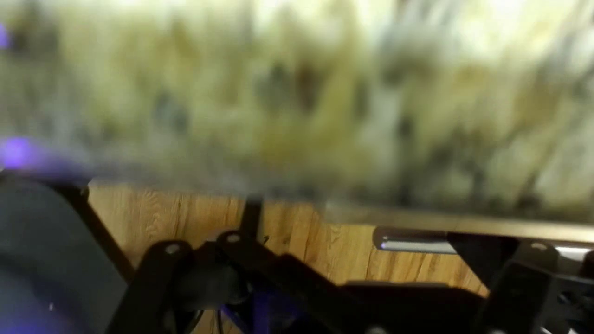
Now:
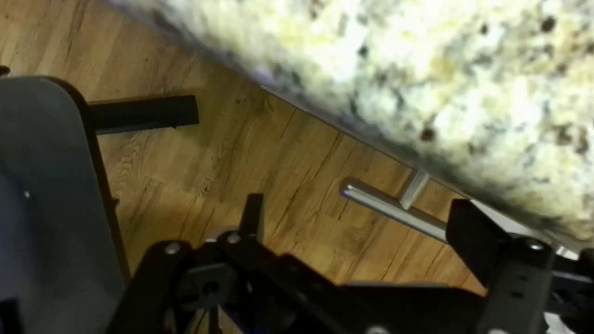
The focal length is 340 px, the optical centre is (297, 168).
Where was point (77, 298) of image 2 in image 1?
out of view
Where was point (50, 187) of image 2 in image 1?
[71, 287]
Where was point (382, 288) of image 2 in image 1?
on the gripper
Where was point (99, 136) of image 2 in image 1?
hidden
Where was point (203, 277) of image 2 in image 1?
on the gripper
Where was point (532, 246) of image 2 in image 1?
on the gripper
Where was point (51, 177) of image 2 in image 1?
[68, 278]
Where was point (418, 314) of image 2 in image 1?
on the gripper
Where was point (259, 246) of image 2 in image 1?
on the gripper
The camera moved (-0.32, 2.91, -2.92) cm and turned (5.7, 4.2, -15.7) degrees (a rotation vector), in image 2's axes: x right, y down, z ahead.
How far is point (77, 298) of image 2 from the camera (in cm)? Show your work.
Same point in image 1: out of view, so can't triangulate
Depth by eye ≈ 19.6 cm
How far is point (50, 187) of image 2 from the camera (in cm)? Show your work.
Same point in image 1: (71, 287)
Lens distortion: small
Corrected for the turn = (71, 287) rotated by (-5.7, -4.2, 15.7) degrees = (-6, 258)
Shift in y = 258 − 187 = 71 px
Pixels from centre = 258 − 168 = 90 px
Depth = (focal length × move down − pixels from centre × move ahead) ÷ shift = (340 × 2.91 − 90 × (-2.92)) ÷ 71 = (989.4 − (-262.8)) ÷ 71 = 1252.2 ÷ 71 = 17.6 cm
